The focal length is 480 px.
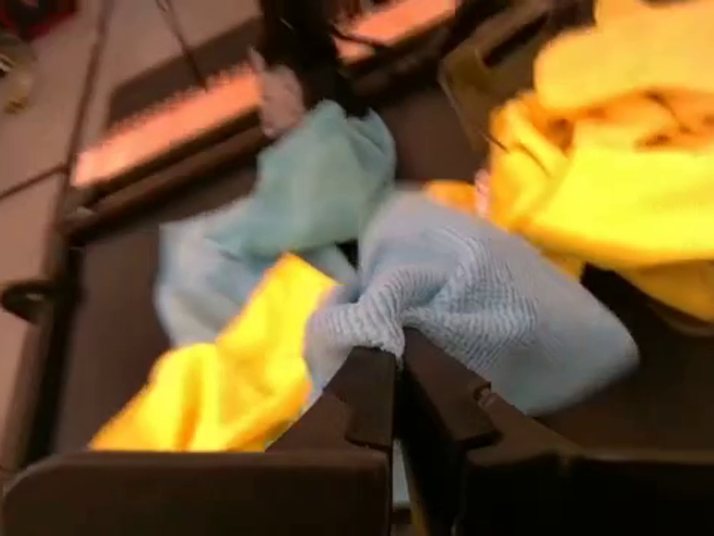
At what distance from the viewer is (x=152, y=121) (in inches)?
26.20

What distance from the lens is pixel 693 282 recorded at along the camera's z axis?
0.288 m

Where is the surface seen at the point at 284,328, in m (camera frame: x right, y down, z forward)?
(-0.057, 0.048, 0.382)

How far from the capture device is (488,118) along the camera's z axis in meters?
0.374

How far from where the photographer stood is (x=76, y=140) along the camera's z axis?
2438mm

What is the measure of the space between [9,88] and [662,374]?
3.951 m

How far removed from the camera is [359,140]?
0.430 meters

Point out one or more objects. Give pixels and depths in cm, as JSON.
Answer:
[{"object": "turquoise towel", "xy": [371, 341], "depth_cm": 9.0}]

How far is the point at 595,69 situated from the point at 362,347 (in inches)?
10.90

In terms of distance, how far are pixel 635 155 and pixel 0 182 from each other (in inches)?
119.66

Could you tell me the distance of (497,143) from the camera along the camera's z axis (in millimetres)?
334

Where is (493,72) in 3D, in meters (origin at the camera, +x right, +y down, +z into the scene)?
(0.103, -0.148, 0.366)

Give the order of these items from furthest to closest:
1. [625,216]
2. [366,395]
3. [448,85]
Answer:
1. [448,85]
2. [625,216]
3. [366,395]

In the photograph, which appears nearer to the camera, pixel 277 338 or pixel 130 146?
pixel 277 338

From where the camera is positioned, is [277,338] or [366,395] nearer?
[366,395]

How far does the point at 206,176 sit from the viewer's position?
55.7 cm

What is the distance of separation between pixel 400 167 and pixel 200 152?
25.5 centimetres

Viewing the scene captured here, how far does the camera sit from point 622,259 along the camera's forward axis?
0.744 ft
